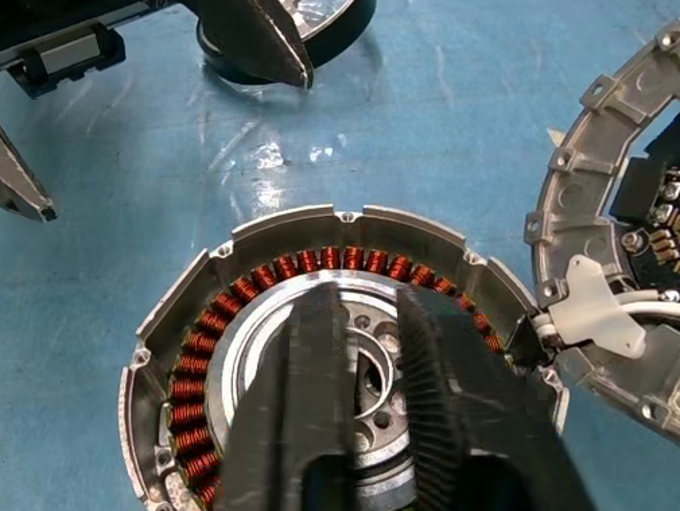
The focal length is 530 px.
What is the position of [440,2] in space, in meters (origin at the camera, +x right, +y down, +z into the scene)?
(0.053, -0.134, 0.285)

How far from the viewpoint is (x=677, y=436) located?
0.09m

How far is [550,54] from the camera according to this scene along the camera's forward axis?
0.25 m

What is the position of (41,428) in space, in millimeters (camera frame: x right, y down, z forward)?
(-80, 46, 137)

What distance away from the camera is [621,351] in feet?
0.33

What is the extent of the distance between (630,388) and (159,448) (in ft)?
0.31

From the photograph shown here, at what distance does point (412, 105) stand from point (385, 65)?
0.03 m

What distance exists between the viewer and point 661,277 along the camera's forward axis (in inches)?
4.16

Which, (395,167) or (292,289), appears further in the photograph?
(395,167)

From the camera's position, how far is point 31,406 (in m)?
0.14

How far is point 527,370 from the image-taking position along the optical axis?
0.12 m

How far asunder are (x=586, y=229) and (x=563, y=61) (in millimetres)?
161

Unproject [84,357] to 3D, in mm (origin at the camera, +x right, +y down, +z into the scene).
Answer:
(-75, 30, 151)

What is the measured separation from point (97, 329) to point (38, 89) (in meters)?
0.08

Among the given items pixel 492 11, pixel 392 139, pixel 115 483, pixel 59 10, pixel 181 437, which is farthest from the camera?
pixel 492 11

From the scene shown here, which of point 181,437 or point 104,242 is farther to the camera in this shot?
point 104,242

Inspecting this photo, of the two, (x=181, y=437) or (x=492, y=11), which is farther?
(x=492, y=11)

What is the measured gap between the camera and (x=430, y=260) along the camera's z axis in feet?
0.45

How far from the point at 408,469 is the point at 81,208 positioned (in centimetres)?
15.2

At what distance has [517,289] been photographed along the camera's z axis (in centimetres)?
12.2

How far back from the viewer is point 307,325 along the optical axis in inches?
3.20

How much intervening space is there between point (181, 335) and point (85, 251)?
73 millimetres

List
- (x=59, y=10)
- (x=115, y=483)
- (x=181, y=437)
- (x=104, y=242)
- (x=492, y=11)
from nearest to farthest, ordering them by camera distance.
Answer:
1. (x=181, y=437)
2. (x=115, y=483)
3. (x=59, y=10)
4. (x=104, y=242)
5. (x=492, y=11)
